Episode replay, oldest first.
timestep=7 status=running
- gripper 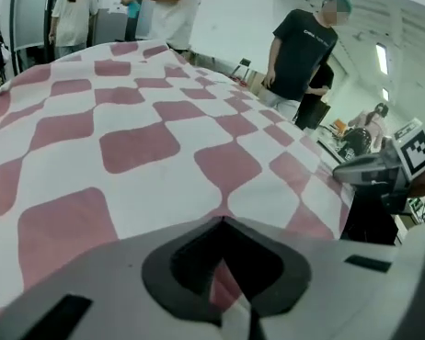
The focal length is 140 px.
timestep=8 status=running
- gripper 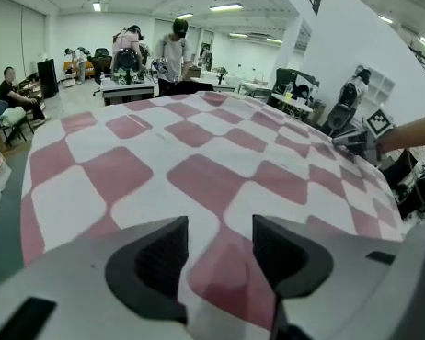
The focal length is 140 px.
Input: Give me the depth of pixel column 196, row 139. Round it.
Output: roughly 8 inches
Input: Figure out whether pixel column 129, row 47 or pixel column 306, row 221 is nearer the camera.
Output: pixel column 306, row 221
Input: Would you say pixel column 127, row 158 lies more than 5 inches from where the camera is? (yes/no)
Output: yes
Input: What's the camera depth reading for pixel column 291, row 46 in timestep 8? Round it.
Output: roughly 82 inches
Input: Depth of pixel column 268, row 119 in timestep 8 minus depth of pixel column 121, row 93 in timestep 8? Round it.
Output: roughly -35 inches
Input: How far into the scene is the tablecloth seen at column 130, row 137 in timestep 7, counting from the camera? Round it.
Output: roughly 6 inches
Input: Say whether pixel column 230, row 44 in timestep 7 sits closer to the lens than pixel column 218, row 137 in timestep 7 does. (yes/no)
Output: no
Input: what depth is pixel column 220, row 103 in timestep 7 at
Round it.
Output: roughly 12 inches
